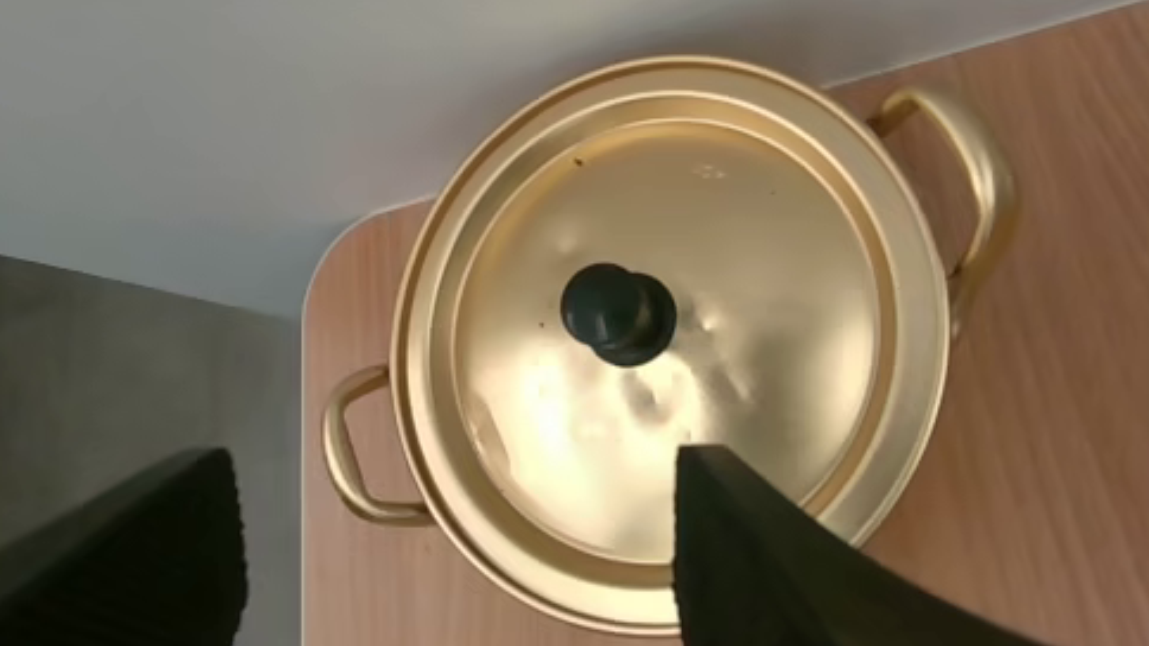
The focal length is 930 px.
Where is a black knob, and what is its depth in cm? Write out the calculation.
Pixel: (616, 314)
Edge pixels: (603, 359), (632, 271)
Size in pixels = sqrt((632 - 603)**2 + (359 - 271)**2) = 93 px
True size ~ 2.6 cm
Depth = focal length * true size / size in pixels = 930 * 2.6 / 93 = 26.0 cm
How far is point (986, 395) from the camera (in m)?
0.292
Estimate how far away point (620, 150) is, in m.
0.291
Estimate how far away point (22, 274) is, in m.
1.789
